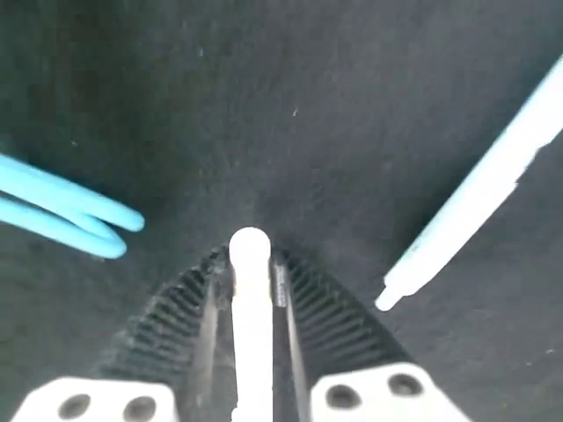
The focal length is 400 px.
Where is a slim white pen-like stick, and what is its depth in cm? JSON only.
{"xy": [491, 180], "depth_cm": 12.1}
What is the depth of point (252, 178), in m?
0.132
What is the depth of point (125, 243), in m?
0.146
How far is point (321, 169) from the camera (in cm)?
12.9
